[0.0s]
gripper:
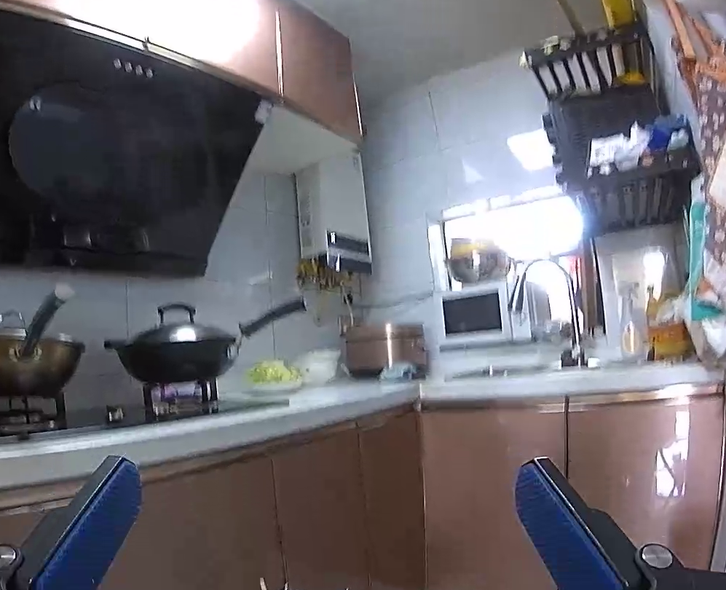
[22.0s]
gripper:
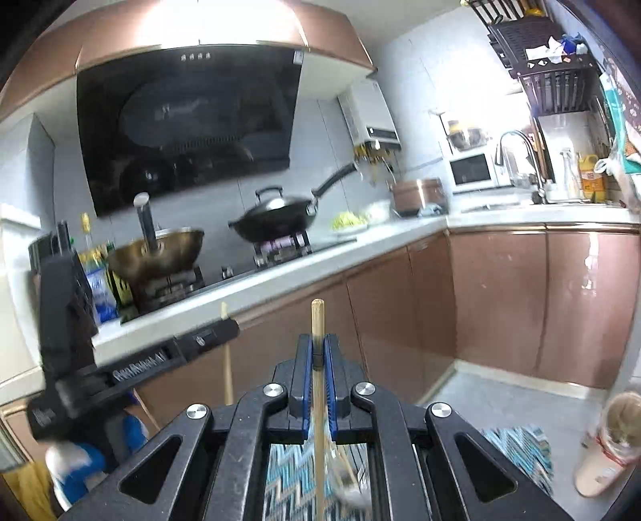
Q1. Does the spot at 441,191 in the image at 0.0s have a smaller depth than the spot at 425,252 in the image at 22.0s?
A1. No

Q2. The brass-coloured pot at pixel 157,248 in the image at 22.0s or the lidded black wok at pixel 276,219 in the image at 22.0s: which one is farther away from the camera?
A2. The lidded black wok

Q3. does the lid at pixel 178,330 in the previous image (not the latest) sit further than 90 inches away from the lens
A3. No

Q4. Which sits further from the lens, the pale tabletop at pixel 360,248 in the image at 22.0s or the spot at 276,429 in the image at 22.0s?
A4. The pale tabletop at pixel 360,248 in the image at 22.0s

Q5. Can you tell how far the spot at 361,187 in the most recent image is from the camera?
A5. 56.2 inches

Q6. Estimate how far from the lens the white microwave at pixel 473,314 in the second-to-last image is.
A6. 70.8 inches

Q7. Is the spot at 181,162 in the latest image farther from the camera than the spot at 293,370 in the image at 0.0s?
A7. No

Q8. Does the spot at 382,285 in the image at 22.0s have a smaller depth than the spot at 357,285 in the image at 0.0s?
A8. Yes

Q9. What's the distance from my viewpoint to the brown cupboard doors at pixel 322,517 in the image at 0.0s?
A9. 36.0 inches

